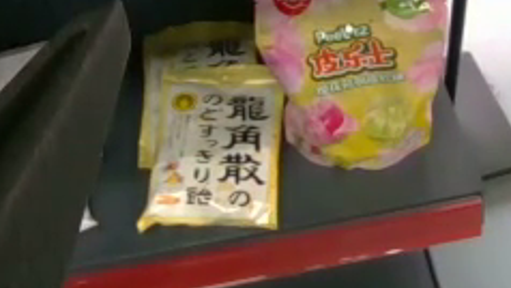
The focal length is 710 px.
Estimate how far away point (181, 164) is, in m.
0.708
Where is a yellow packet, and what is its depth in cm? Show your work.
Location: (211, 181)
Endpoints: (159, 146), (277, 152)
Apparent size = √((277 - 159)² + (152 - 146)²) = 118 px
Actual size ≈ 12.0 cm
Depth = focal length × actual size / apparent size = 710 × 12.0 / 118 = 72.2 cm
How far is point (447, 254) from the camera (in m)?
1.222
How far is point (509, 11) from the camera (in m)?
1.639
